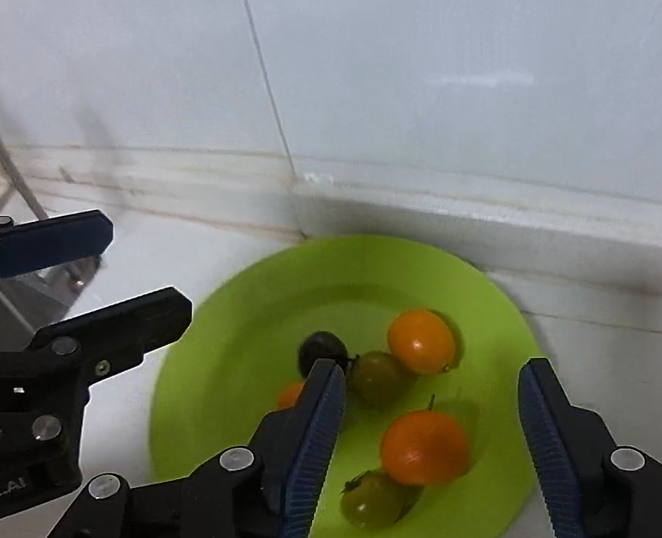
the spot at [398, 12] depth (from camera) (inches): 7.9
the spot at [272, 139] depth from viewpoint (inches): 12.0
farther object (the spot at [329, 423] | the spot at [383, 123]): spot at [383, 123]
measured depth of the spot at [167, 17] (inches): 10.1
